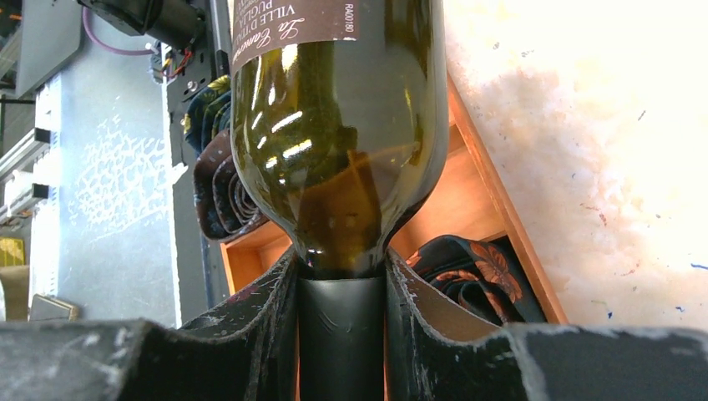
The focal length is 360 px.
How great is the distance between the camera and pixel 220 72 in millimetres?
474

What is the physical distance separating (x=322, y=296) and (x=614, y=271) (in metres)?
0.230

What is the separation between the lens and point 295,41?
0.095 metres

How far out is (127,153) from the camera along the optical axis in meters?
0.567

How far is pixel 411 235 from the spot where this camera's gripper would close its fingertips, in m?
0.165

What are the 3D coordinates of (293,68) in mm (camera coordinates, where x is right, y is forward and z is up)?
(-16, 95, 35)

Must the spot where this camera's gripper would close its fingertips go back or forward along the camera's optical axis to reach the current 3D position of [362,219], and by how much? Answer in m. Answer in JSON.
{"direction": "back", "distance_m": 0.045}

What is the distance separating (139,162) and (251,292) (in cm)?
55.2

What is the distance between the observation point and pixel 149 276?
49.4 cm

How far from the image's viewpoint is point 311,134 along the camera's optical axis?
0.094 meters

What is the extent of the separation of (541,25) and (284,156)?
272 millimetres

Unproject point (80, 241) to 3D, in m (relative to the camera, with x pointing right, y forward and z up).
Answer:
(-0.470, 0.613, -0.067)

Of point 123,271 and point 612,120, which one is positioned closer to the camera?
point 612,120

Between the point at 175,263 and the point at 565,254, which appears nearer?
the point at 565,254

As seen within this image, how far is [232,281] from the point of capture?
0.349 meters

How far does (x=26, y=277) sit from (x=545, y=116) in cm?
94.7

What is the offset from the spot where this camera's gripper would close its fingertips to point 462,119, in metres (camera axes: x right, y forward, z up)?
(0.079, 0.103, 0.078)

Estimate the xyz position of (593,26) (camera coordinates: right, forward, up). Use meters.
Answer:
(0.172, 0.257, 0.127)

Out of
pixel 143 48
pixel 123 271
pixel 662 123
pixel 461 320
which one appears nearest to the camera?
pixel 461 320

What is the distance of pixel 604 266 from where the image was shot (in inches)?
9.35

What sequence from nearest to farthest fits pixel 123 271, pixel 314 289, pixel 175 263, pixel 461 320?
pixel 461 320, pixel 314 289, pixel 175 263, pixel 123 271

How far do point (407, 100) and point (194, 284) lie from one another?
425 millimetres

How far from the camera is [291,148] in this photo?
9.7cm

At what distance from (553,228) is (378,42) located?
0.218 metres

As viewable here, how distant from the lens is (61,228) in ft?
2.156

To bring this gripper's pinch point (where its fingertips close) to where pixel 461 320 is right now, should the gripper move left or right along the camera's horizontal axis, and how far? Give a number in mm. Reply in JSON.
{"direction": "right", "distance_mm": 26}
